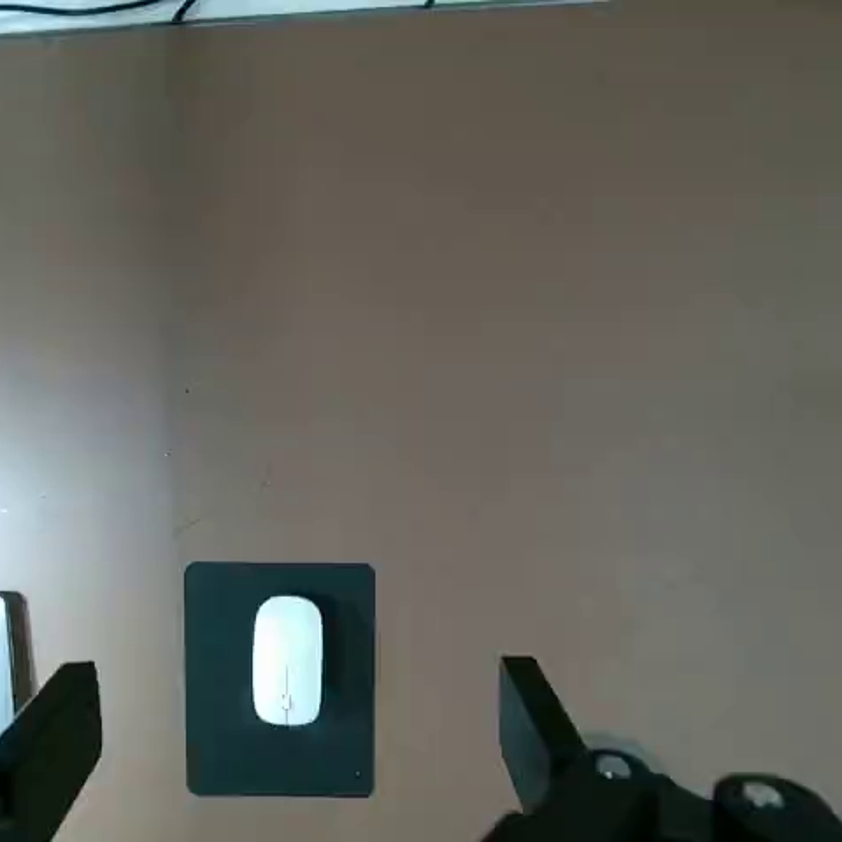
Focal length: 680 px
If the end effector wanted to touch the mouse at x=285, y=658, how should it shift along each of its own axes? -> left: 4.1 cm, down: 18.6 cm and forward: 38.8 cm
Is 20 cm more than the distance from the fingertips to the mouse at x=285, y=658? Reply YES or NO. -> NO
